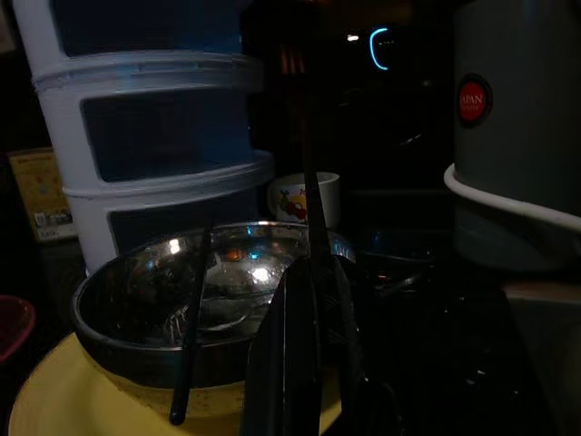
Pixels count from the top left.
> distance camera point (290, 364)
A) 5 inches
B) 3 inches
B)
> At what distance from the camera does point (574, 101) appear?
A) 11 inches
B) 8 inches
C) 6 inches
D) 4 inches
A)
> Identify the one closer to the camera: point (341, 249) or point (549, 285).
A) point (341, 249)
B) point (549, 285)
A)
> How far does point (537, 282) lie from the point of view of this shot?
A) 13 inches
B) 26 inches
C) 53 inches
A)
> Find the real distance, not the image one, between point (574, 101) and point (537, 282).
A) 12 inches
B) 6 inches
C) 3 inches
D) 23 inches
B)
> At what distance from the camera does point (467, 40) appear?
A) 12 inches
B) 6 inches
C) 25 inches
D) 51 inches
A)
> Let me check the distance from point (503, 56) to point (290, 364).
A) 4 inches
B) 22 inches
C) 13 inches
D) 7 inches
C)
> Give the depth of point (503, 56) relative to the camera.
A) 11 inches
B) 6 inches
A)
